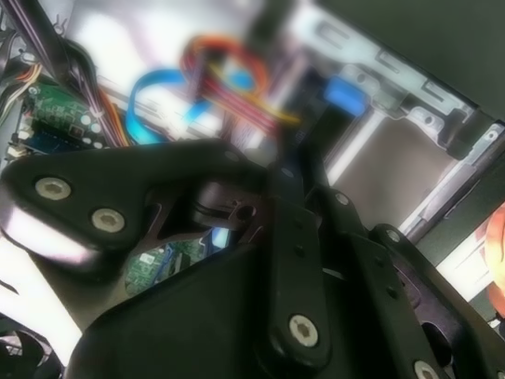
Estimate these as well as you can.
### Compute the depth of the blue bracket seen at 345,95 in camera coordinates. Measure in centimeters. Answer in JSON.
{"value_cm": 14.0}

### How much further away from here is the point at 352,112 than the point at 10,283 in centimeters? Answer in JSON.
{"value_cm": 6.8}

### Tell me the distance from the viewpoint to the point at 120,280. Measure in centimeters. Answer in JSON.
{"value_cm": 7.6}

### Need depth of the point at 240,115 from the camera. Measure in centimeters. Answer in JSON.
{"value_cm": 15.6}

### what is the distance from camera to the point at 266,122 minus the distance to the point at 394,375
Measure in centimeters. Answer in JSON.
{"value_cm": 9.0}

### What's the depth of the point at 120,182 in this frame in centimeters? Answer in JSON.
{"value_cm": 8.4}

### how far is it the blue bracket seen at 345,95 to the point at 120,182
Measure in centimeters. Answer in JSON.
{"value_cm": 9.3}

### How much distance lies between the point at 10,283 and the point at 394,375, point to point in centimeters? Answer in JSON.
{"value_cm": 7.8}

